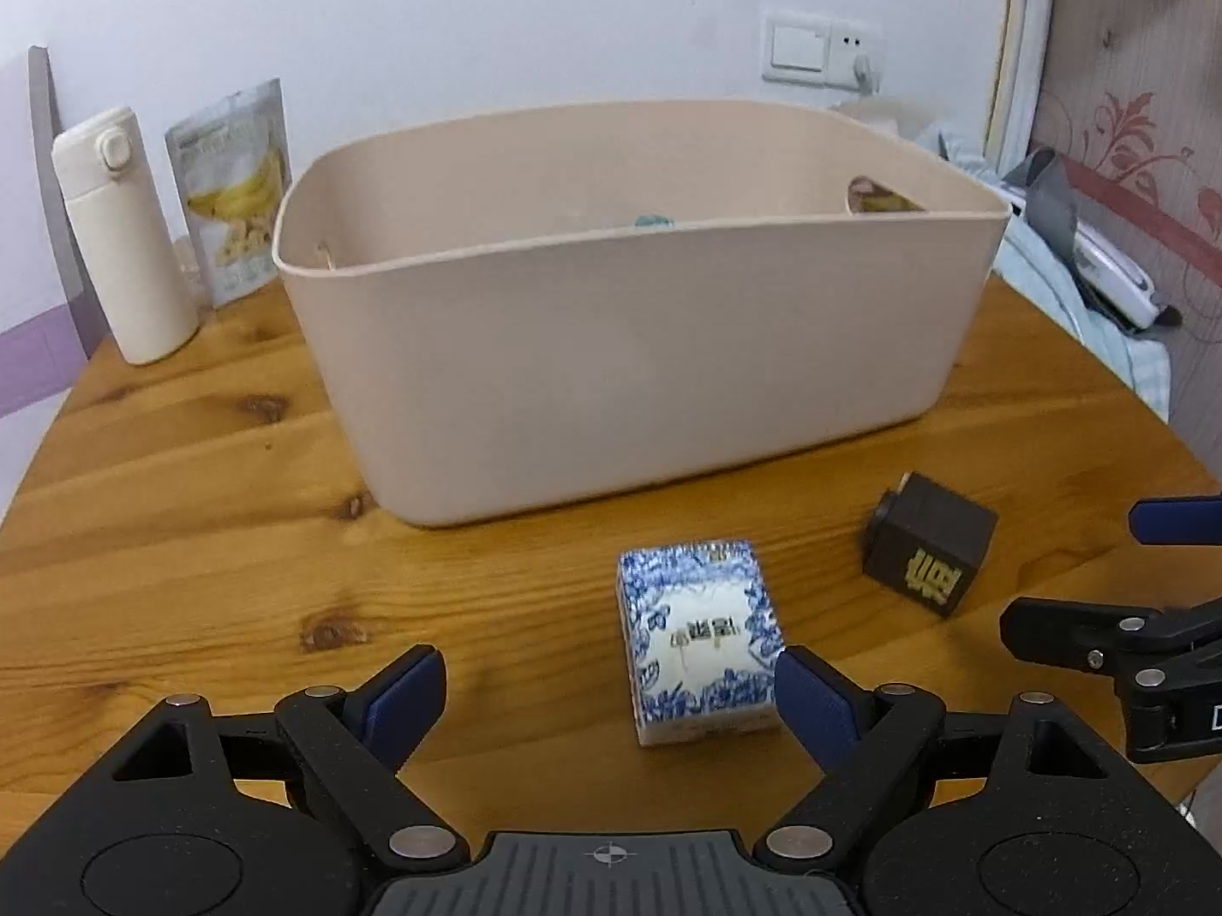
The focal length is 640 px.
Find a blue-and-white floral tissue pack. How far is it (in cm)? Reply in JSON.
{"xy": [702, 636], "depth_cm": 19.0}
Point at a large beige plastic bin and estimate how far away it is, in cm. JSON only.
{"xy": [512, 345], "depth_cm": 18.2}
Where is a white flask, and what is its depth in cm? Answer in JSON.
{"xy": [126, 296], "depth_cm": 31.7}
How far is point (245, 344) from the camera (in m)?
0.363
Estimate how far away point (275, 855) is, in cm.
5.3
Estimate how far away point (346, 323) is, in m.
0.165
